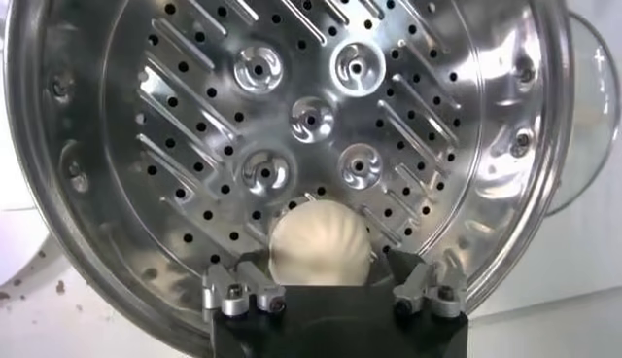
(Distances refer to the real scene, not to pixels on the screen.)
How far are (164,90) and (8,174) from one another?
0.814ft

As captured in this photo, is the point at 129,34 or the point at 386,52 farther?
the point at 386,52

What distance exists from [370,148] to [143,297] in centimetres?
18.0

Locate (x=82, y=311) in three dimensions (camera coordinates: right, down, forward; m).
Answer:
(-0.269, 0.151, 0.364)

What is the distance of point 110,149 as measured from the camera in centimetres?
20.4

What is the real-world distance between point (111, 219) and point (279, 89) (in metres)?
0.139

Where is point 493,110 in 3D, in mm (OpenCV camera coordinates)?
(136, -53, 240)

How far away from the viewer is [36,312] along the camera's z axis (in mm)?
355

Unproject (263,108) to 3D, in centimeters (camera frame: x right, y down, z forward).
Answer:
(-3.7, -5.2, 22.9)

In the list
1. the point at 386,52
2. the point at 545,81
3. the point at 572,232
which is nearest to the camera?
the point at 545,81

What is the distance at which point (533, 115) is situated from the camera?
0.209 m

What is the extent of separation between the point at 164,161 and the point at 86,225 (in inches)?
2.67

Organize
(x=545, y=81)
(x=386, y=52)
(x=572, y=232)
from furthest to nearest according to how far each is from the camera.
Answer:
(x=572, y=232), (x=386, y=52), (x=545, y=81)

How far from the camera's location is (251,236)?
250 millimetres

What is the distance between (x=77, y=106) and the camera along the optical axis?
0.182 m

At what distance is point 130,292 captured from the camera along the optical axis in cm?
16.4

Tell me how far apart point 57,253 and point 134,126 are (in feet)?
0.792

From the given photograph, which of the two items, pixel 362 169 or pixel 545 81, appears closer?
pixel 545 81

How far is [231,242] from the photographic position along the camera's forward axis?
0.818ft

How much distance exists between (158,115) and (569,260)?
0.592 meters

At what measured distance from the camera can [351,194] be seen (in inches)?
9.89

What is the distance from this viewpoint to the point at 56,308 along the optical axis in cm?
35.9
